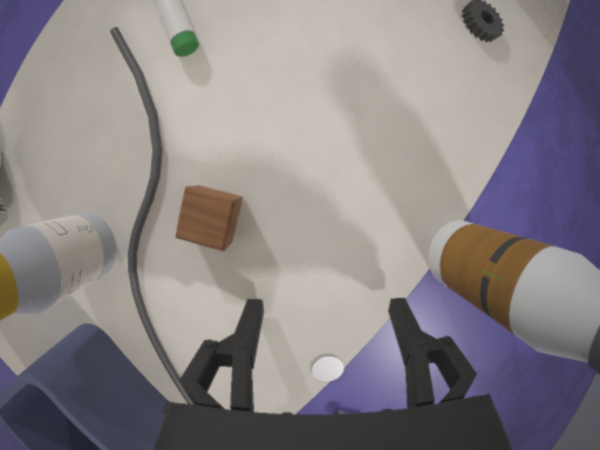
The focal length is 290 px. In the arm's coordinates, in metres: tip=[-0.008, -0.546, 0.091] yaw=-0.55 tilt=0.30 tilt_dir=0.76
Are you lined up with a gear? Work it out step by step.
Gear: at (477, 22)
Where the gripper would land: (324, 298)
Offset right in the picture: about 0.103 m
Offset up in the picture: about 0.178 m
Picture right, in the arm's axes = (cos(yaw), sin(yaw)) = (cos(-0.55), sin(-0.55)) = (0.853, -0.523)
Picture up, in the arm's axes = (-sin(yaw), cos(yaw)) = (0.523, 0.853)
Move = offset right * picture right + offset up * picture up = 0.103 * (0.853, -0.523) + 0.178 * (0.523, 0.853) = (0.181, 0.098) m
Goal = tip + move = (-0.008, -0.546) + (0.181, 0.098) = (0.173, -0.448) m
Distance to move = sqrt(0.181^2 + 0.098^2) = 0.206 m
Lined up (within 0.02 m)? 0.206 >= 0.02, so no
